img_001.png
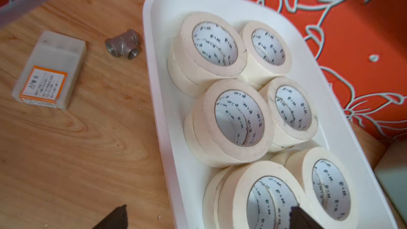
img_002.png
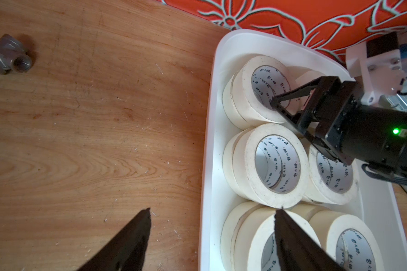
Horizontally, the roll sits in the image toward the right.
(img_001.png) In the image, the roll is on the right.
